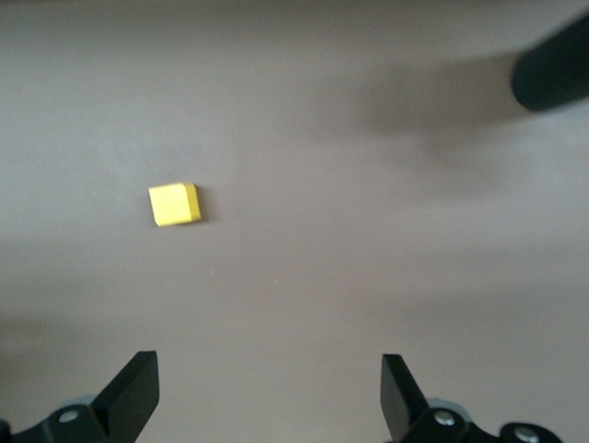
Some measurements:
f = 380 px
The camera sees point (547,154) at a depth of 0.535 m.
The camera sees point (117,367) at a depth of 0.593 m.
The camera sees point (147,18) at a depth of 0.541 m.
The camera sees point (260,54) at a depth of 0.540 m.
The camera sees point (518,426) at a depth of 0.099 m.
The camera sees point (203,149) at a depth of 0.556 m.
